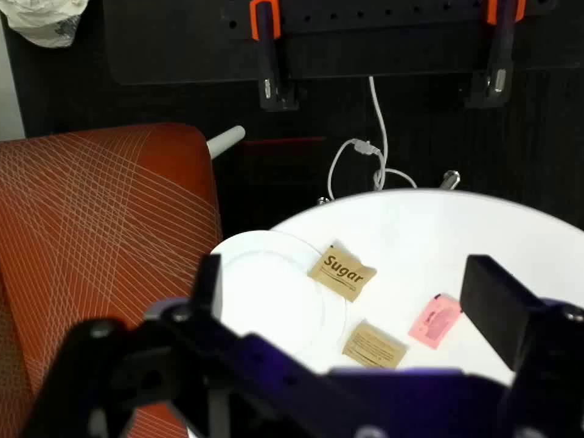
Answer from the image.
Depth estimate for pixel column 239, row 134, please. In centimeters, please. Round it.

Roughly 121 centimeters.

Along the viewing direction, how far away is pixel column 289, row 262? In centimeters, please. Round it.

Close to 52 centimeters.

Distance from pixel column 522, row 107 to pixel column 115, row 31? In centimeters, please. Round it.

It's about 96 centimeters.

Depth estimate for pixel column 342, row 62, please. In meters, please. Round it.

It's 0.52 meters away.

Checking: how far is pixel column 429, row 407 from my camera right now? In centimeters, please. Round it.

About 9 centimeters from the camera.

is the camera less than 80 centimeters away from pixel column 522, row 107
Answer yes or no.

No.

